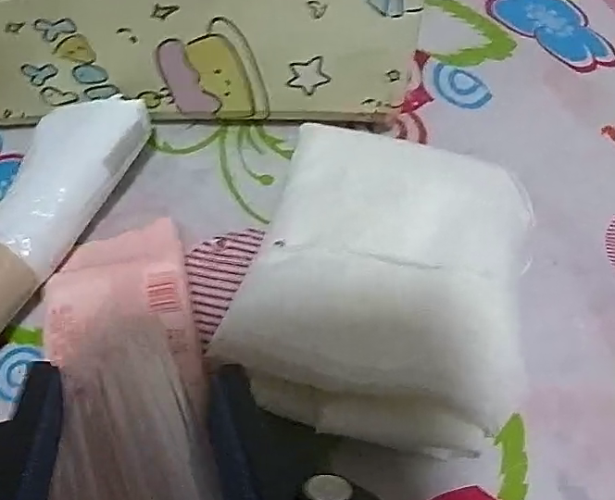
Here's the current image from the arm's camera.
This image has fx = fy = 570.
What's the camera's distance to the white pack at pixel [388, 268], in mm?
131 mm.

Can you estimate how far the white pack at pixel [388, 268] is from the pink packet at pixel [131, 335], in mm?
63 mm.

How far back from the lens is the pink packet at pixel [131, 335], in mm?
130 mm.

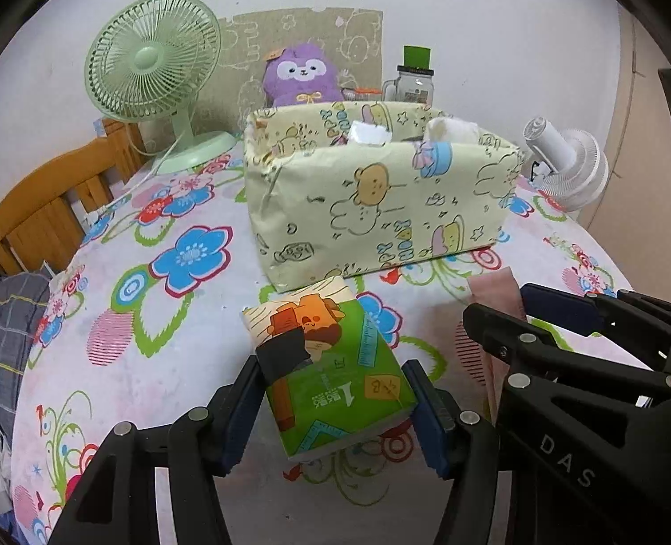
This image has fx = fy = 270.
What's the camera's distance to the tablecloth at pixel [151, 380], in mm?
139 mm.

Can you estimate how far the spot at pixel [345, 169] is from the green tissue pack at pixel [328, 376], in mm?
92 mm.

How far back from the lens is the spot at pixel [116, 366], in mm?
143 mm.

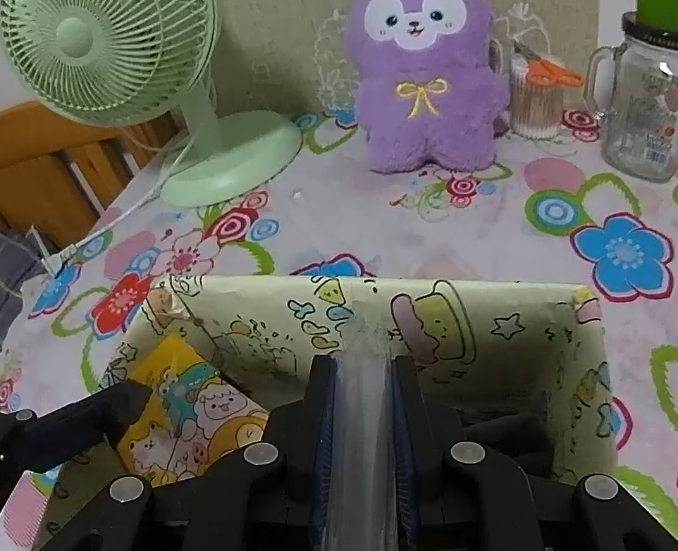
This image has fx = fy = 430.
What's the camera's distance to the tissue pack at pixel [182, 412], in mm?
126 mm.

Can you estimate how far the table at pixel [435, 230] is from the tissue pack at pixel [182, 412], in mm?
248 mm.

How far back from the lens is the table at pixel [435, 230], in mm?
327 mm.

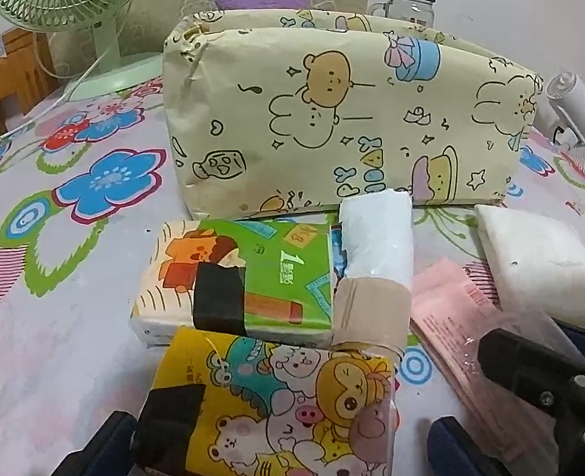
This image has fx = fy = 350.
What's the camera's distance to the fabric bin at pixel [346, 126], in mm?
150 mm.

Can you estimate how far the spot at pixel [213, 200] is from the fabric bin at pixel [346, 126], in mm?
71 mm.

How far back from the lens is the yellow tissue pack at pixel [278, 423], in mm?
88 mm.

